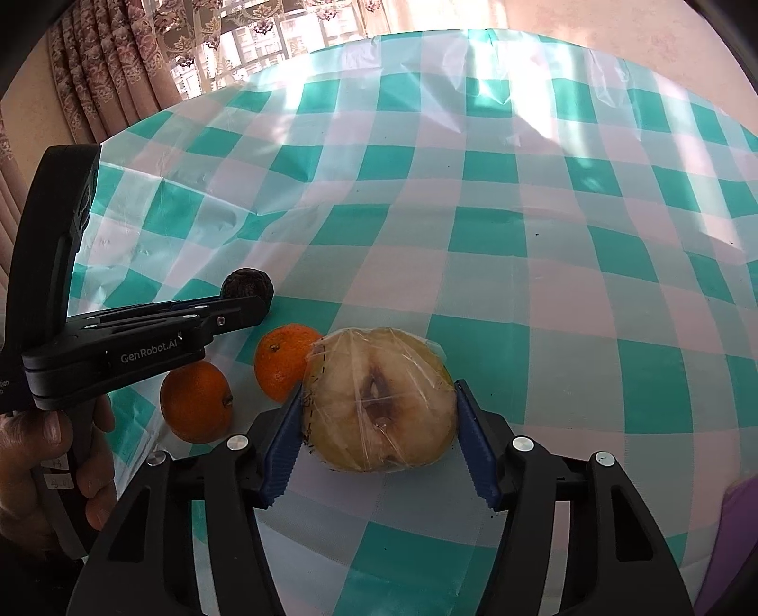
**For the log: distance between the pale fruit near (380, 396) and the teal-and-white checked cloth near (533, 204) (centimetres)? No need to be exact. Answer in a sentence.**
I get 21 centimeters.

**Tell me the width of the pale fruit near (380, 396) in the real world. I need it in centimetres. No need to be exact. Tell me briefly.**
Approximately 6 centimeters.

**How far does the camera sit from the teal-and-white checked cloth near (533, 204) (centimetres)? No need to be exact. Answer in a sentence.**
Its depth is about 21 centimeters.

